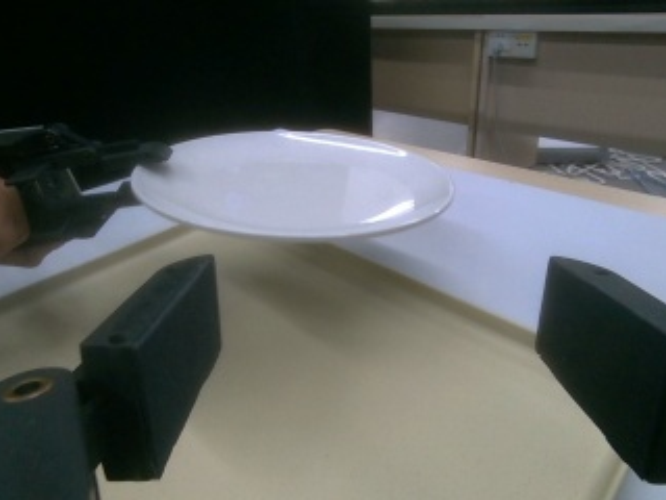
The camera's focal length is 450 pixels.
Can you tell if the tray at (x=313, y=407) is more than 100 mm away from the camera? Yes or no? yes
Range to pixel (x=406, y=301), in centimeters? 31.9 cm
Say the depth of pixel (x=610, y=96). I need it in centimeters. 134.3 cm
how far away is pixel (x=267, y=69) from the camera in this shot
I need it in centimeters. 77.0 cm
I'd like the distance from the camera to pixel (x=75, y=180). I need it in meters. 0.297 m
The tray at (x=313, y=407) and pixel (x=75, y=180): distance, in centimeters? 21.2 cm
